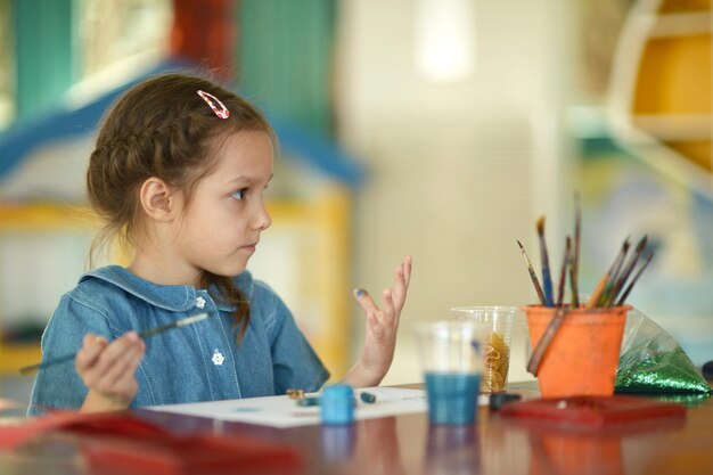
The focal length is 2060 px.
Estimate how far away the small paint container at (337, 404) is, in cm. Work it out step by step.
Opposite edges: (337, 383), (337, 425)
Real size ≈ 3.2 cm
Apparent size = 425 − 383 = 42 px
Depth = focal length × real size ÷ apparent size = 2060 × 3.2 ÷ 42 = 157.0 cm
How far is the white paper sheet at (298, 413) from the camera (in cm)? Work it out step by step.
Opposite edges: (156, 411), (423, 390)
Real size ≈ 21.4 cm
Apparent size = √((423 − 156)² + (411 − 390)²) = 268 px
Depth = focal length × real size ÷ apparent size = 2060 × 21.4 ÷ 268 = 164.5 cm
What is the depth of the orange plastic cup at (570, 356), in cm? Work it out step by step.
Opposite edges: (523, 308), (630, 308)
Real size ≈ 8.7 cm
Apparent size = 630 − 523 = 107 px
Depth = focal length × real size ÷ apparent size = 2060 × 8.7 ÷ 107 = 167.5 cm
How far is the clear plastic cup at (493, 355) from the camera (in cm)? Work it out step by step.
Opposite edges: (483, 306), (483, 392)
Real size ≈ 7.7 cm
Apparent size = 392 − 306 = 86 px
Depth = focal length × real size ÷ apparent size = 2060 × 7.7 ÷ 86 = 184.4 cm
